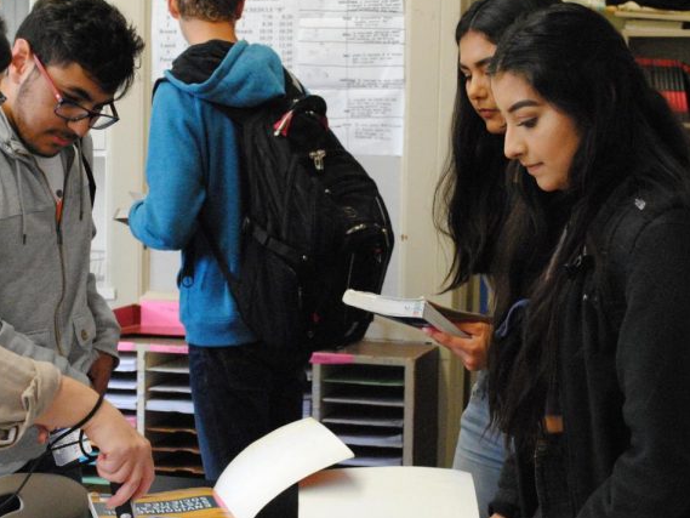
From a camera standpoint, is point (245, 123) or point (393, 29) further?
point (393, 29)

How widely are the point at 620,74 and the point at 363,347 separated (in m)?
2.16

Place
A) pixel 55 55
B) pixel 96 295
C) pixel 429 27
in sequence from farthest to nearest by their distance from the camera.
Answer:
pixel 429 27 > pixel 96 295 > pixel 55 55

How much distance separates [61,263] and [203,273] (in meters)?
0.56

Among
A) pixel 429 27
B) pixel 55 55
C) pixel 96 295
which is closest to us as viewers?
pixel 55 55

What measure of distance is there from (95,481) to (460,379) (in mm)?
1200

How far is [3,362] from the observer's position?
4.41 feet

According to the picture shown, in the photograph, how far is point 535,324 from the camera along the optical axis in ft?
5.07

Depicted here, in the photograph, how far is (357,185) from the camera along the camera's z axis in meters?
2.65

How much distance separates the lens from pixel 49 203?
6.74ft

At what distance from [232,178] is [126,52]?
604 millimetres

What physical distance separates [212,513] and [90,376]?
2.02 feet

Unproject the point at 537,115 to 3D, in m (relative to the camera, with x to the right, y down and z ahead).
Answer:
(0.24, -0.18, 1.50)

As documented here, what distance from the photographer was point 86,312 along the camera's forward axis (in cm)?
221

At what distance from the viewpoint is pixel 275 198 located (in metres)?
2.56

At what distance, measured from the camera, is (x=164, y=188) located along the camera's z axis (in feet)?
8.22

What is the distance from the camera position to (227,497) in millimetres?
1789

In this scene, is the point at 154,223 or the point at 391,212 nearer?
the point at 154,223

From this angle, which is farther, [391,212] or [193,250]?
[391,212]

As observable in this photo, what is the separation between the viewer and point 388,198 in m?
3.72

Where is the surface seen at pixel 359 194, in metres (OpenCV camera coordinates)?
(0.03, -0.15, 2.64)

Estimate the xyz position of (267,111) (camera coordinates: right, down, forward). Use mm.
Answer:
(-174, -331, 2605)

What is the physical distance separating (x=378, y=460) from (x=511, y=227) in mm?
1604
